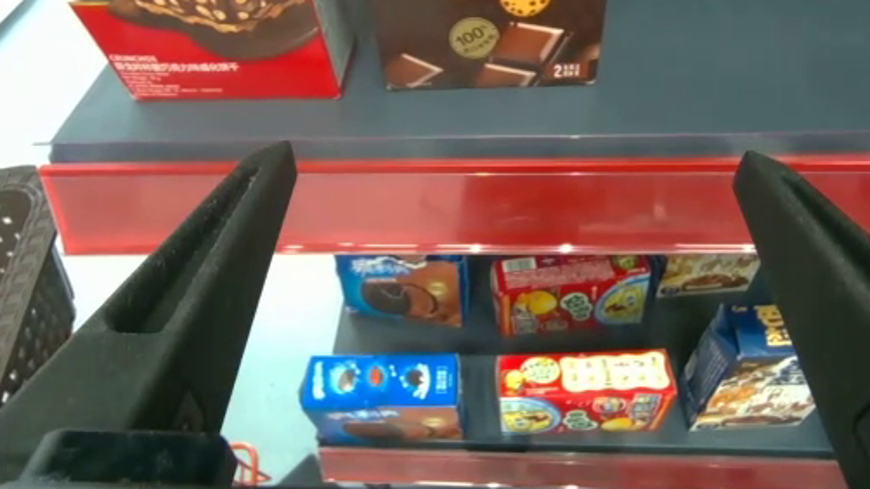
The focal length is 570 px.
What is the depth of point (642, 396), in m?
0.450
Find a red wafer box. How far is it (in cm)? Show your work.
Location: (579, 391)
Edges: (500, 397), (675, 389)
Span in pixels = sqrt((675 - 500)^2 + (397 - 389)^2) = 175 px
True span ≈ 13.8 cm
Depth = focal length * true span / span in pixels = 570 * 13.8 / 175 = 44.9 cm
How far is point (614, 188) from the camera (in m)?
0.206
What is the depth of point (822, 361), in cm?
9.4
